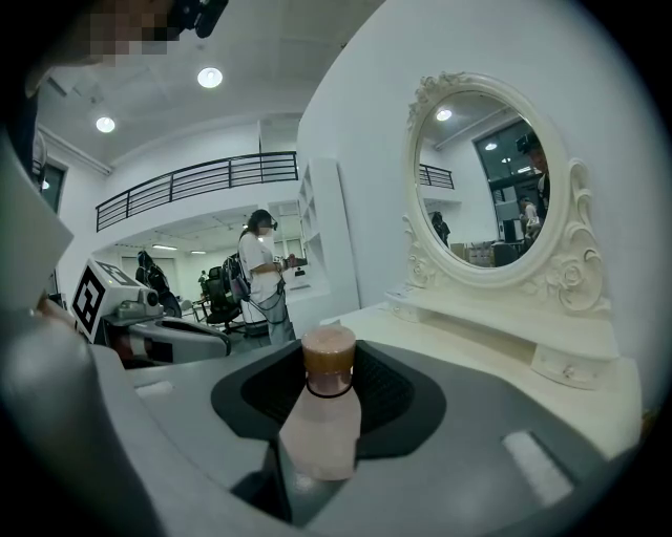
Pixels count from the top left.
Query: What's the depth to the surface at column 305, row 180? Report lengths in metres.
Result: Depth: 1.468 m.
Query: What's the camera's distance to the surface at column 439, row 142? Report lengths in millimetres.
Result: 418 mm, roughly.
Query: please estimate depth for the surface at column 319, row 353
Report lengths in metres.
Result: The depth is 0.080 m.
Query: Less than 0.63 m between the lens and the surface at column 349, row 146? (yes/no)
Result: no
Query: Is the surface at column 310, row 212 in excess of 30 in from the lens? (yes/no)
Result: yes
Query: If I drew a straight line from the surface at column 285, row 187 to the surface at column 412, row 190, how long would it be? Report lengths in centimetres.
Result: roughly 325.2 cm
